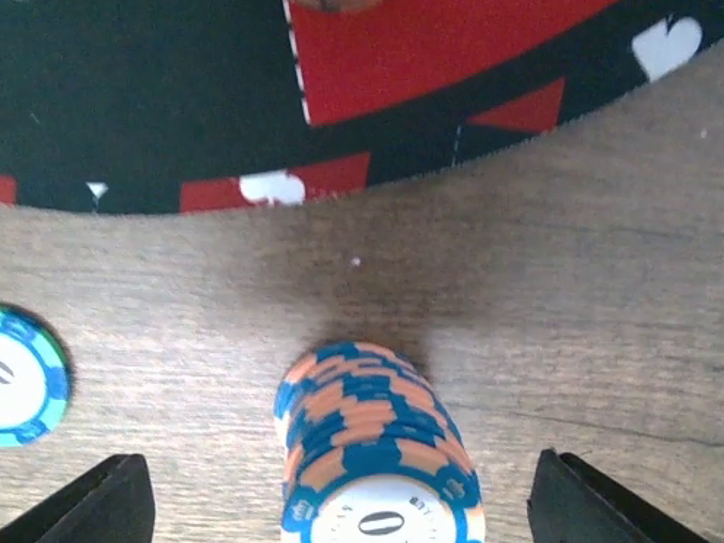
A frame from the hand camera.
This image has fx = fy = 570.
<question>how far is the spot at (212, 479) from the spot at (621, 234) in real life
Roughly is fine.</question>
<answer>Roughly 13 centimetres</answer>
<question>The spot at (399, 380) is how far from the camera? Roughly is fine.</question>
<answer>Roughly 13 centimetres</answer>
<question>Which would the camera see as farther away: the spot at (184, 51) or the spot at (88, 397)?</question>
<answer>The spot at (88, 397)</answer>
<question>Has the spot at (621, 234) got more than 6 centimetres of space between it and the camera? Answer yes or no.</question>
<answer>Yes</answer>
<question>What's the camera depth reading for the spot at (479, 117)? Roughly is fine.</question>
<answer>Roughly 14 centimetres</answer>
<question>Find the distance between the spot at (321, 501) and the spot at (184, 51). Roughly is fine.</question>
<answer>Roughly 10 centimetres</answer>
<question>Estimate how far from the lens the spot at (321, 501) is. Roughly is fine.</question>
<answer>Roughly 10 centimetres</answer>
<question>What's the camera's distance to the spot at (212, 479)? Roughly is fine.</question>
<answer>Roughly 16 centimetres</answer>
